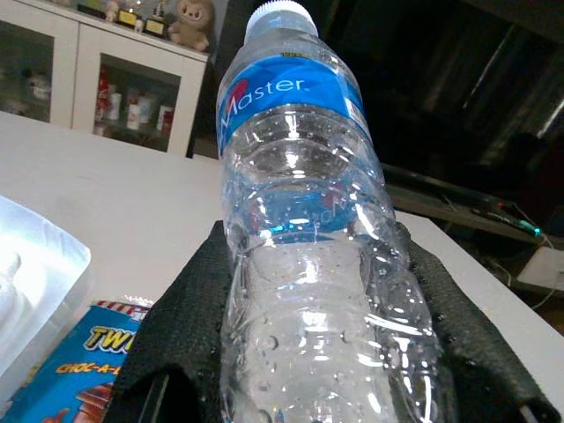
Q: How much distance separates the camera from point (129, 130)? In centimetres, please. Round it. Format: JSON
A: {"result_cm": 111}
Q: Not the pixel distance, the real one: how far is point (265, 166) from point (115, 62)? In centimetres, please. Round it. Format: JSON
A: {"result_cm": 111}
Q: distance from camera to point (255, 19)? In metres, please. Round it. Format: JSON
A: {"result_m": 0.15}
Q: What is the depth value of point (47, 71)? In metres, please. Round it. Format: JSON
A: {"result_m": 1.01}
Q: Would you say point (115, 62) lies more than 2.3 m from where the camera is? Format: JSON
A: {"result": false}
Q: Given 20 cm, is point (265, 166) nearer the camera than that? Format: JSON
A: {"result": true}
